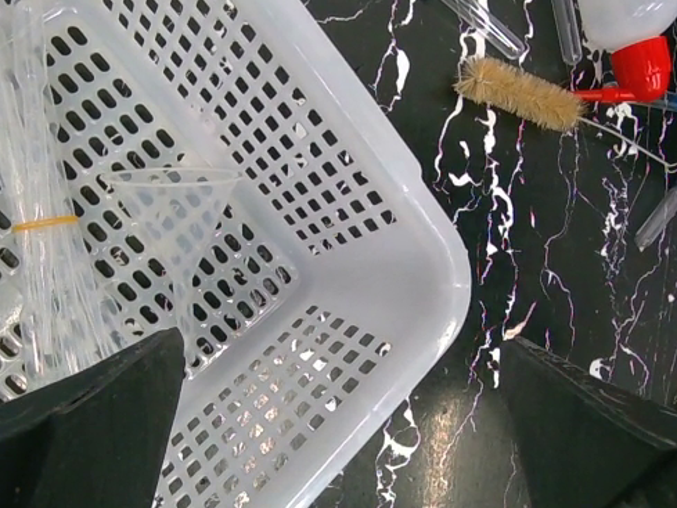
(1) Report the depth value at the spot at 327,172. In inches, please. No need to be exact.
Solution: Estimated at 10 in.
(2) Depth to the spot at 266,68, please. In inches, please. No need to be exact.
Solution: It's about 9 in away.
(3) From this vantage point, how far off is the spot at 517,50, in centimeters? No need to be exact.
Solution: It's 37 cm away.
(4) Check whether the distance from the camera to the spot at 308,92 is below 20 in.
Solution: Yes.
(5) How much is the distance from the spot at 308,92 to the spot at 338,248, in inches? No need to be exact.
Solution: Roughly 3 in.
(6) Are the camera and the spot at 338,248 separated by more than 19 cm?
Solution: Yes.
